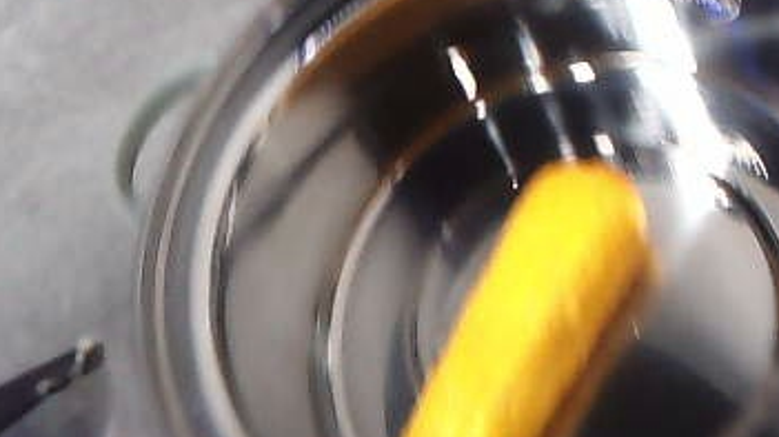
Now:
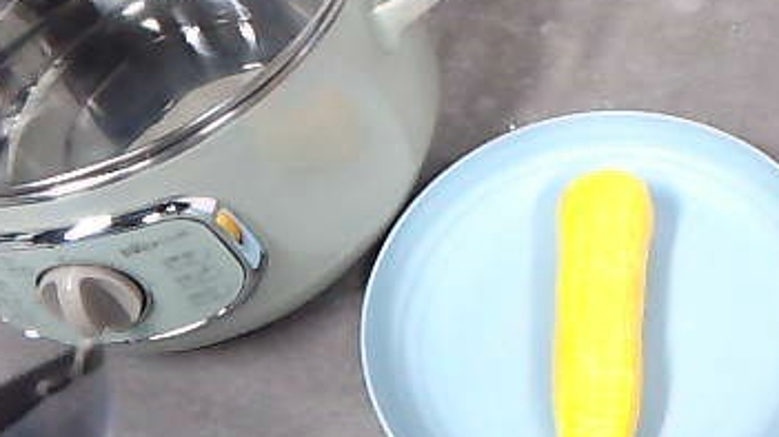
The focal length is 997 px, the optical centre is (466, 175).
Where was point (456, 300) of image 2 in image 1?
out of view
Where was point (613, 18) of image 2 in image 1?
out of view
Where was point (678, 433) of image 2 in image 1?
out of view
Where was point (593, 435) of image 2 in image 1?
out of view
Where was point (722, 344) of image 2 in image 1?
out of view
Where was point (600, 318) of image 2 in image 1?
out of view
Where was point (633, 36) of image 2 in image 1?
out of view
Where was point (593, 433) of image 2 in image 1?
out of view
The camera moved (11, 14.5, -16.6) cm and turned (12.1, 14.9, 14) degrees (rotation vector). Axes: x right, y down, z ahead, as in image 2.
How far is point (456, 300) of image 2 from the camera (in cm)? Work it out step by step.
Match in image 1: out of view, so can't triangulate
Depth ≈ 44.3 cm
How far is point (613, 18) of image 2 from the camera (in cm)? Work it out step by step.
Match in image 1: out of view, so can't triangulate
Depth ≈ 53.4 cm
